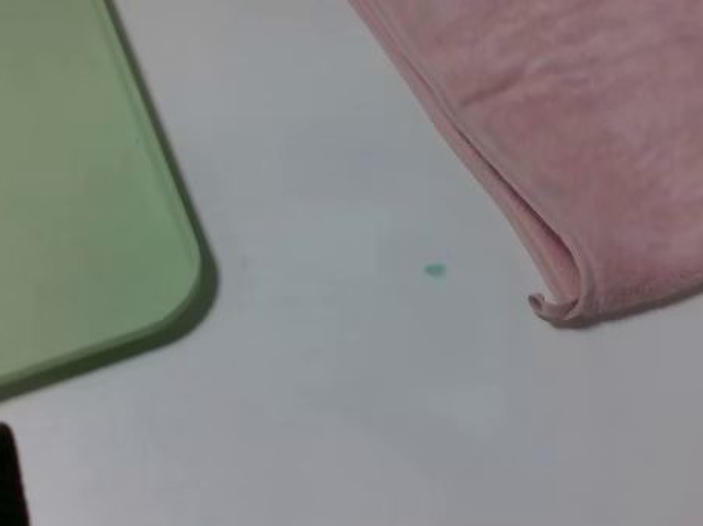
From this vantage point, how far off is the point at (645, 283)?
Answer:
396 millimetres.
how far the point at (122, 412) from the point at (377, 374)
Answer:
102 millimetres.
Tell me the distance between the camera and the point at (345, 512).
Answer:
349 millimetres.
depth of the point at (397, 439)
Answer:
365 millimetres.
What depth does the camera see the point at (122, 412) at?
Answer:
371 millimetres.
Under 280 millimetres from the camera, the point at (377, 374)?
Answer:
Nope.
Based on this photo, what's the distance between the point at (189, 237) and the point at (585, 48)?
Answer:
223 millimetres.
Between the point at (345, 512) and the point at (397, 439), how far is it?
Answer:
35 millimetres.
